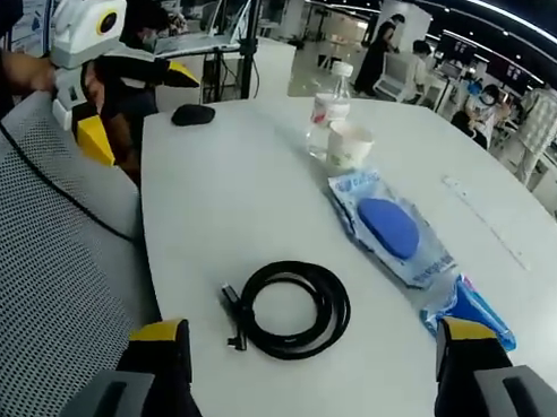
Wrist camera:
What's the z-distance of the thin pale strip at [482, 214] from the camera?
15 inches.

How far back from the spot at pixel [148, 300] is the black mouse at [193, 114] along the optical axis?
9 inches.

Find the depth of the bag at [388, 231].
12 inches.

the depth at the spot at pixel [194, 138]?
17 inches.

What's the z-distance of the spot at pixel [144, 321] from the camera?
8 inches.

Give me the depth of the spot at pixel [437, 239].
12 inches.

